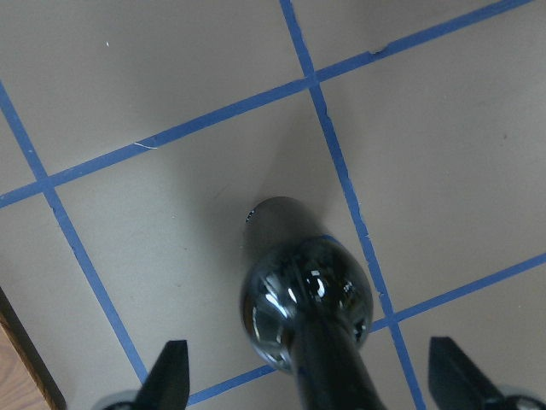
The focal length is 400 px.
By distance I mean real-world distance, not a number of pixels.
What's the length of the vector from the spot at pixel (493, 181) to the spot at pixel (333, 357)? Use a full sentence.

As the crow flies, the spot at pixel (493, 181) to the spot at pixel (333, 357) is 29.7cm.

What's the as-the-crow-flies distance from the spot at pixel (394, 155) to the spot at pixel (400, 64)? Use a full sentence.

The distance of the spot at pixel (394, 155) from the spot at pixel (400, 64) is about 7.7cm.

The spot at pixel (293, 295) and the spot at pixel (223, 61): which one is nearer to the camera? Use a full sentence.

Comparing the spot at pixel (293, 295) with the spot at pixel (223, 61), the nearer to the camera is the spot at pixel (293, 295).

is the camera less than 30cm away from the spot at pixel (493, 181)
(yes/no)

No

